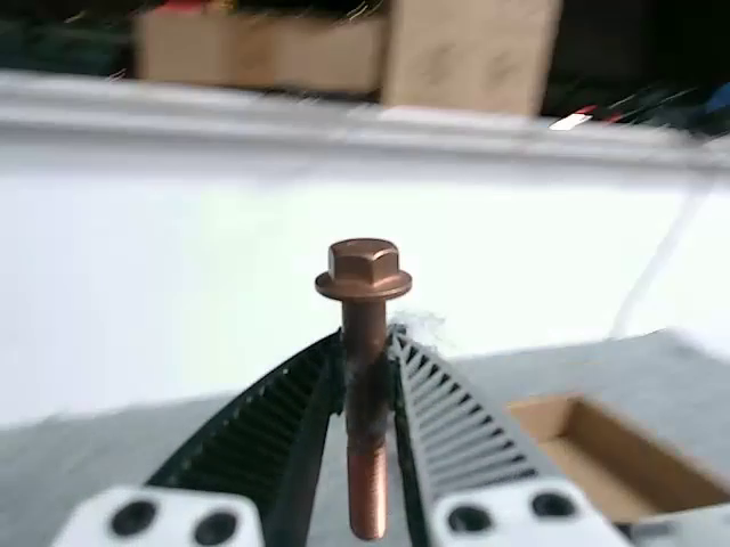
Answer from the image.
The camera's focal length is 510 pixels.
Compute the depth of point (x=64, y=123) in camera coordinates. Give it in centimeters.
It's 41.5 centimeters away.

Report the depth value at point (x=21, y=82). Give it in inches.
Around 15.8 inches.

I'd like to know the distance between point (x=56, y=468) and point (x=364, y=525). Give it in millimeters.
398 millimeters or so.

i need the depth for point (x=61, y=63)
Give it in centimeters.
Somewhere near 52.3 centimeters.

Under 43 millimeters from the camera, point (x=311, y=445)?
no

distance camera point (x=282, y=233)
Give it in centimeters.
The camera is 50.2 centimeters from point (x=282, y=233).

